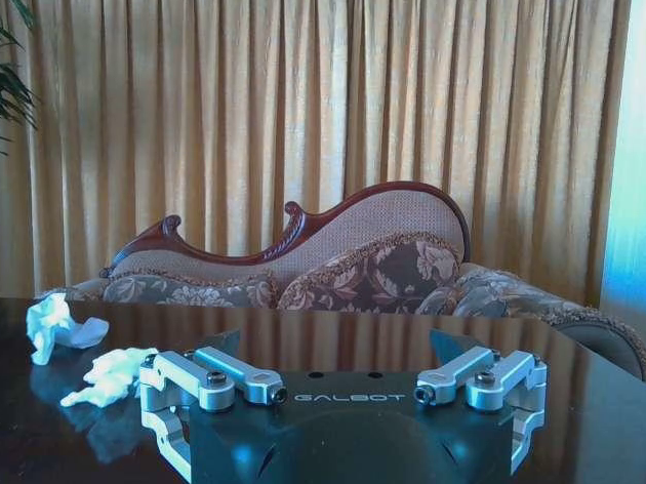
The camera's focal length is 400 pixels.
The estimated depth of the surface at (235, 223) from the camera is 237.8 centimeters.
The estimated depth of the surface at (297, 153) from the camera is 232.0 centimeters.
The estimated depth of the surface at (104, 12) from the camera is 226.8 centimeters.
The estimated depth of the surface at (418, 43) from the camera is 230.4 centimeters.
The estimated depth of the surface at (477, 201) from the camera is 238.5 centimeters.
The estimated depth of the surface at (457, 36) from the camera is 230.2 centimeters.
